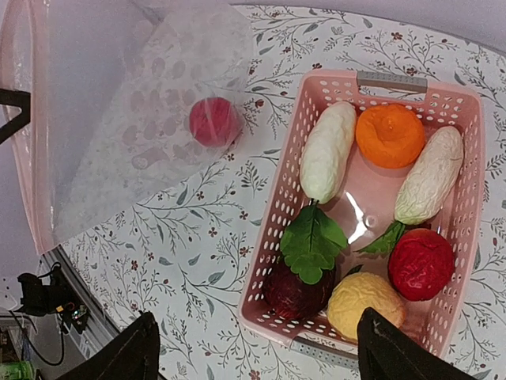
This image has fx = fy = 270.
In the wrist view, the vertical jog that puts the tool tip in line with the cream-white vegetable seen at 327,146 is 0.7cm up.
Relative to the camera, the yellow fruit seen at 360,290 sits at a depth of 22.5cm.
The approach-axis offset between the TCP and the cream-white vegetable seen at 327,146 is 21.5cm.
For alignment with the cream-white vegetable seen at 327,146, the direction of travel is right.
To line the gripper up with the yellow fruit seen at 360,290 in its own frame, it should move 9.8cm to the right and 9.5cm down.
